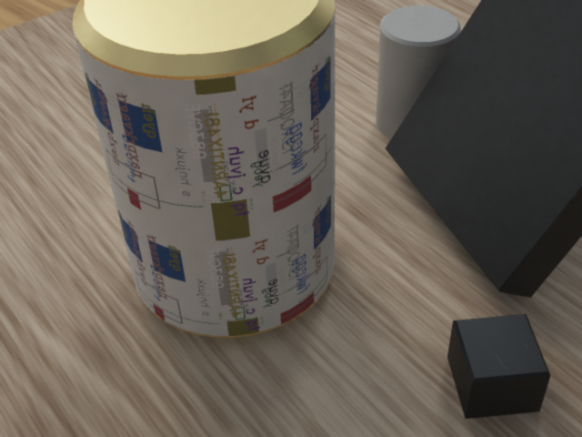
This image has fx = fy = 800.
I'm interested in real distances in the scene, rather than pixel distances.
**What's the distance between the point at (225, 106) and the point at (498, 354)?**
About 110mm.

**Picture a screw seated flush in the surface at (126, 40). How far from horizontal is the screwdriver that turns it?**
About 89°.

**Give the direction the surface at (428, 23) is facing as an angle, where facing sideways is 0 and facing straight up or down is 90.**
About 90°.

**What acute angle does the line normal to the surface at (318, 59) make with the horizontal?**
About 0°.

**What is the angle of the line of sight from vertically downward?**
About 48°.

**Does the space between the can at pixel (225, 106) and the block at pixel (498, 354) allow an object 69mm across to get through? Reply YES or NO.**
NO.

